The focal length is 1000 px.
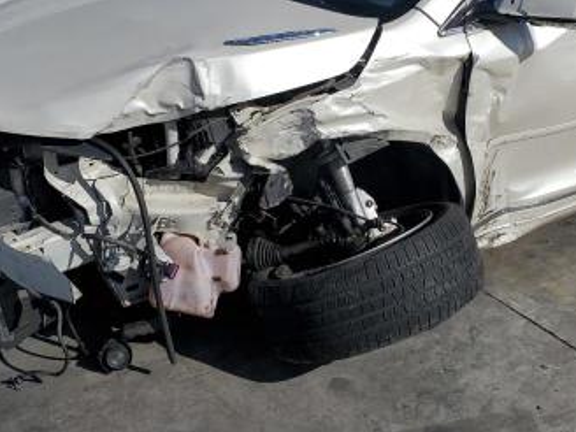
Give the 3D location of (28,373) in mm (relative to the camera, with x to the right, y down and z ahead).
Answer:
(-869, 526, 3507)

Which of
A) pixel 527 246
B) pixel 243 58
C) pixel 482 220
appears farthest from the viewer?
pixel 527 246

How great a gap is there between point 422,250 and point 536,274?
41.4 inches

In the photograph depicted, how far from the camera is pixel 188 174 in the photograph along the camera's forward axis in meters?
3.10

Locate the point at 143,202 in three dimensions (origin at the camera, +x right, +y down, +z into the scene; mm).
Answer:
(-421, -41, 2968)

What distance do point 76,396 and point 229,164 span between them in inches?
37.2

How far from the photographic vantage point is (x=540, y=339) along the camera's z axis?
11.9ft

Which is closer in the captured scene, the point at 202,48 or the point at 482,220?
the point at 202,48

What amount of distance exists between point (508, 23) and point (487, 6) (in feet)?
0.33

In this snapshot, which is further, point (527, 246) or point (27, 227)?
point (527, 246)

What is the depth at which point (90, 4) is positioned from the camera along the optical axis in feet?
12.0

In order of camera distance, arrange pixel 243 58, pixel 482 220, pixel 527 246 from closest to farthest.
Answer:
pixel 243 58 < pixel 482 220 < pixel 527 246

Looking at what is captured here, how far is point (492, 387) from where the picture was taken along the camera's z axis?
335 centimetres

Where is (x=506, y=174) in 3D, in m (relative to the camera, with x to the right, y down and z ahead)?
(0.80, -0.15, 3.61)

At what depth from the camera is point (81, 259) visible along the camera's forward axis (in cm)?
305

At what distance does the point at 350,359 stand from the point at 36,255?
1.15 metres

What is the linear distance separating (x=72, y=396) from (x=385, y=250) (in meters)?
1.13

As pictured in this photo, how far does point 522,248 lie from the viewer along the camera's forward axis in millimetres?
4301

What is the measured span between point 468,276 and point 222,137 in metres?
0.96

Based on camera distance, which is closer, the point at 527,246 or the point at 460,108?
the point at 460,108

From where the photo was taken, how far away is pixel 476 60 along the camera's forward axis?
333cm

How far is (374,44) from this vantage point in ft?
10.5

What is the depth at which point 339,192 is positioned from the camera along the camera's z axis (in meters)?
3.26
